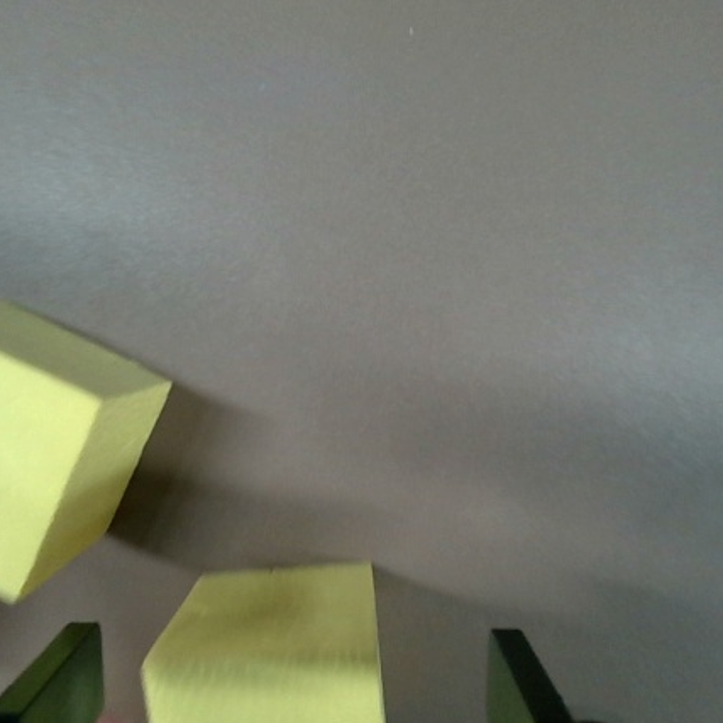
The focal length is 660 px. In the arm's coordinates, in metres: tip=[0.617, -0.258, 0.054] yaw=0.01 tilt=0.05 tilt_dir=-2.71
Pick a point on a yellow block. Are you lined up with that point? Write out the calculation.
Yellow block: at (273, 695)
Going straight down, the gripper lands at: (296, 661)
Gap right in the picture: about -0.005 m
Gap up in the picture: about -0.007 m
Picture right, in the arm's axes = (cos(yaw), sin(yaw)) = (cos(0.01), sin(0.01)) = (1.000, 0.010)
Picture up, in the arm's axes = (-sin(yaw), cos(yaw)) = (-0.010, 1.000)
Move = gap right * picture right + gap up * picture up = -0.005 * (1.000, 0.010) + (-0.007) * (-0.010, 1.000) = (-0.005, -0.007) m
Target = tip + move = (0.617, -0.258) + (-0.005, -0.007) = (0.612, -0.265) m
Length of the move = sqrt((-0.005)^2 + (-0.007)^2) = 0.009 m
Lined up (within 0.02 m)? 0.009 < 0.02, so yes
